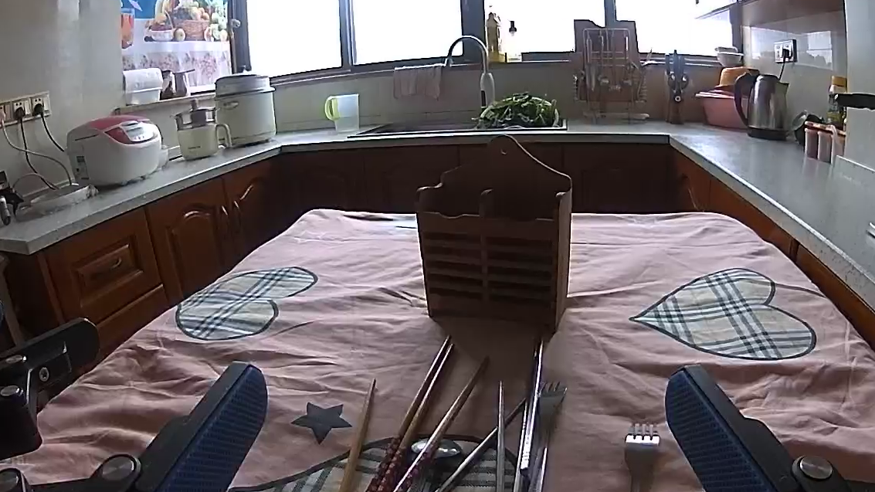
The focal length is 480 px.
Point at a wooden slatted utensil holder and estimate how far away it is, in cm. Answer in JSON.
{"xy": [495, 222], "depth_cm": 45.1}
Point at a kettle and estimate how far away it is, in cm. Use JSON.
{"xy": [761, 114], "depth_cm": 135.9}
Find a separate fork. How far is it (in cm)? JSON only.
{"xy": [641, 452], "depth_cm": 27.6}
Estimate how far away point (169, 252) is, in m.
1.180
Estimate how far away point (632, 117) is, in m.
1.805
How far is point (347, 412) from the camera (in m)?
0.352
